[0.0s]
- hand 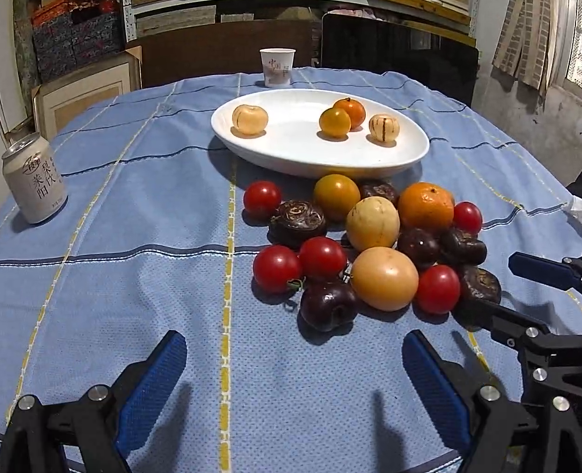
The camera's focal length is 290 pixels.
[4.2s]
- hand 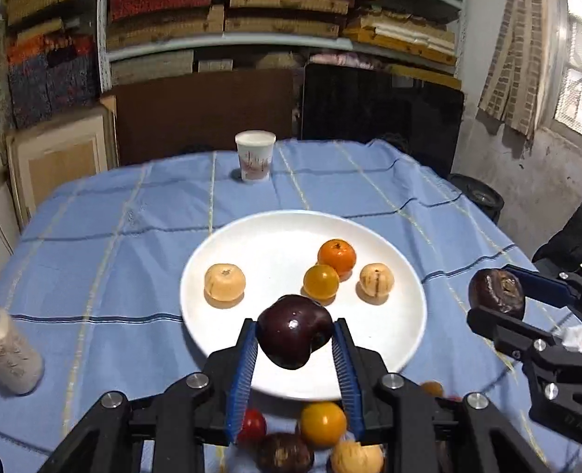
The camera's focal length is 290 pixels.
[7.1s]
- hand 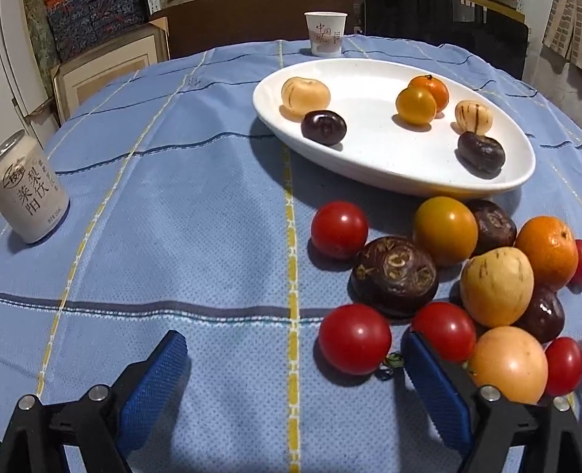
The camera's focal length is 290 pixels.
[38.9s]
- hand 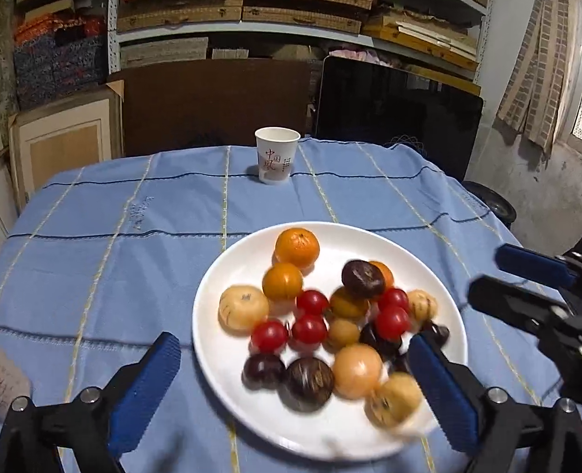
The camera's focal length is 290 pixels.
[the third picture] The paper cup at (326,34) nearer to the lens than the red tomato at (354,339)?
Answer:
No.
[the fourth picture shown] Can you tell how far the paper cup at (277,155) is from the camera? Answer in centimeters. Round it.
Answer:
44
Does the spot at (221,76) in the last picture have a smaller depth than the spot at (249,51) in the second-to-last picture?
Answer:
No.
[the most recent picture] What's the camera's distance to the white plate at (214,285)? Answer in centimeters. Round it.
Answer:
25
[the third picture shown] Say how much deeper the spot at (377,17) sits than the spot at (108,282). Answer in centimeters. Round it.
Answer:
220
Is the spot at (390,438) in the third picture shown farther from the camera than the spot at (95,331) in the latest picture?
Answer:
No.
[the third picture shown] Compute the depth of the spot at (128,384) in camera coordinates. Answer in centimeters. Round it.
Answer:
7
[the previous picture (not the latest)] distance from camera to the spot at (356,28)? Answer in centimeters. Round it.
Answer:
103
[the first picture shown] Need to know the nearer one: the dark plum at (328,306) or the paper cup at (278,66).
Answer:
dark plum
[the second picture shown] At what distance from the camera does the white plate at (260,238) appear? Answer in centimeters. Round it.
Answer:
36
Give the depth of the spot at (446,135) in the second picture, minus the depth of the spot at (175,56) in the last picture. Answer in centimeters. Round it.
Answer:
48
